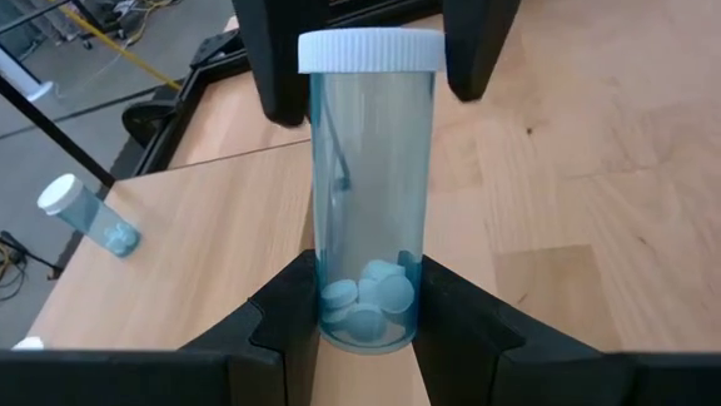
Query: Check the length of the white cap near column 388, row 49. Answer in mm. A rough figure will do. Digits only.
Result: 26
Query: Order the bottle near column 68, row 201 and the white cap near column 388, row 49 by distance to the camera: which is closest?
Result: white cap
